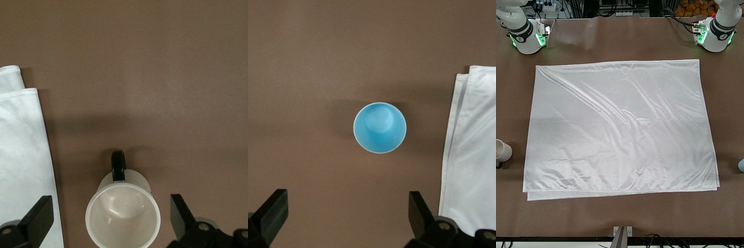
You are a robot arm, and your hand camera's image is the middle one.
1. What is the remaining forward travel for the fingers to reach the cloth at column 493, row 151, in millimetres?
~211 mm
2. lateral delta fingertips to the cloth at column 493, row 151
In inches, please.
right 9.9 in
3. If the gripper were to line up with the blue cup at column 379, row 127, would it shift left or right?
right
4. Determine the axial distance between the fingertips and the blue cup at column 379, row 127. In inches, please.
~8.8 in
